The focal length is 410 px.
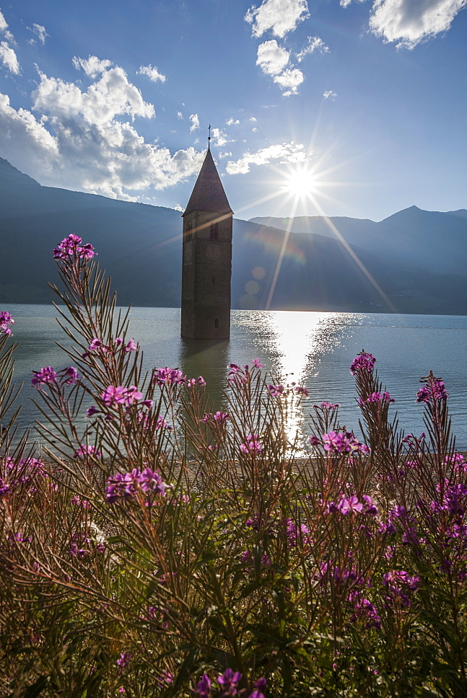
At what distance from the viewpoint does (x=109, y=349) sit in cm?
143

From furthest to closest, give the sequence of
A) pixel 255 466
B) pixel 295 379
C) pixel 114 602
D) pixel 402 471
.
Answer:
pixel 295 379
pixel 402 471
pixel 255 466
pixel 114 602

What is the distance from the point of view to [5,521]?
1.70m

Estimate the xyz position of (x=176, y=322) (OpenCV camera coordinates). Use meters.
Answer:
(-10.85, -5.03, 78.00)

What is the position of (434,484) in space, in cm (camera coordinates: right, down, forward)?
(108, 73, 222)

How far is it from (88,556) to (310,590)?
1073mm

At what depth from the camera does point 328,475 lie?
6.20ft

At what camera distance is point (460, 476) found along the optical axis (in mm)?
2314

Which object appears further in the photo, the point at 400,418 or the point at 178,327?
the point at 178,327

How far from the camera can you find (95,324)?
4.94 ft

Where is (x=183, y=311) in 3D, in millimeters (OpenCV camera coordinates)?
(-5539, -4140, 45596)

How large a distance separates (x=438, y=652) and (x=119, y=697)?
134 centimetres

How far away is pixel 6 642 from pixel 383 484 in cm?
228

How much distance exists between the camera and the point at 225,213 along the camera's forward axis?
41390 millimetres

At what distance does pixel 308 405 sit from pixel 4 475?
14503 mm

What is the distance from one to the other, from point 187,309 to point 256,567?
43342 mm

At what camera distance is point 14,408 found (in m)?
13.9

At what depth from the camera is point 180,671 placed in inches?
45.2

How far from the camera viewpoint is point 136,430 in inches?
55.0

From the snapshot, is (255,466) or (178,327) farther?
(178,327)

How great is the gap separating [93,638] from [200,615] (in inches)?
34.2

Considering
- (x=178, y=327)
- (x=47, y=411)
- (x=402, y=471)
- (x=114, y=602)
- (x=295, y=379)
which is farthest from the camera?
(x=178, y=327)

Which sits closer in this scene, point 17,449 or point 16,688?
point 16,688
